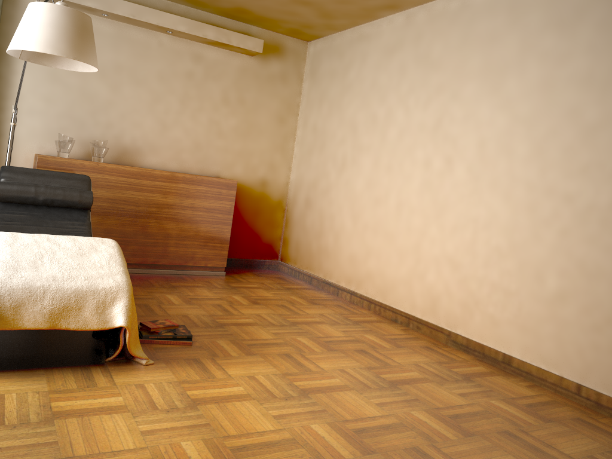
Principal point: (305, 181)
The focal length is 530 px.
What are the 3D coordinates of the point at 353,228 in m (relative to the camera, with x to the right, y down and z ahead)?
(0.41, 0.40, 4.61)

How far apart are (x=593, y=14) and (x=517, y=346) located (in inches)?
76.0

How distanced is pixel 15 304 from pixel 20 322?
8 cm

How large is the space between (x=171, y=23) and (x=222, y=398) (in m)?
3.53

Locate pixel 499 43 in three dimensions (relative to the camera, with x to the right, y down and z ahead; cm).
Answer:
(127, -91, 346)

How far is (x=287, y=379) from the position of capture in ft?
8.28

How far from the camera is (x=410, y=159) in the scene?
4.08m

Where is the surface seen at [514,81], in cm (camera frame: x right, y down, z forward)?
(131, -63, 333)

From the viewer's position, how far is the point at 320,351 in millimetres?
3023

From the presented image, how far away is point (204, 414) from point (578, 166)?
2.30 metres

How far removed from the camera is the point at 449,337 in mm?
3527

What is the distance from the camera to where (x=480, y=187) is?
3.46 m

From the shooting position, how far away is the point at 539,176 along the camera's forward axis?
3.09 metres

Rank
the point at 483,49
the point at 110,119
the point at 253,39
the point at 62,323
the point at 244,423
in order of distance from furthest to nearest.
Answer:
the point at 253,39 → the point at 110,119 → the point at 483,49 → the point at 62,323 → the point at 244,423

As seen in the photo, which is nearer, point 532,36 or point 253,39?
point 532,36

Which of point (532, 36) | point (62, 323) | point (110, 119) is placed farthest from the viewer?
point (110, 119)

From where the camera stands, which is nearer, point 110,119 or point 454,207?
point 454,207

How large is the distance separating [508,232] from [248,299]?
1.99m

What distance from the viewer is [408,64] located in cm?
423

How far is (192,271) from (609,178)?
3387 mm

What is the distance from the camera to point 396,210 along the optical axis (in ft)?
13.6

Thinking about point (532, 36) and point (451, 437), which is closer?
point (451, 437)

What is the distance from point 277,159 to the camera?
5.60 meters
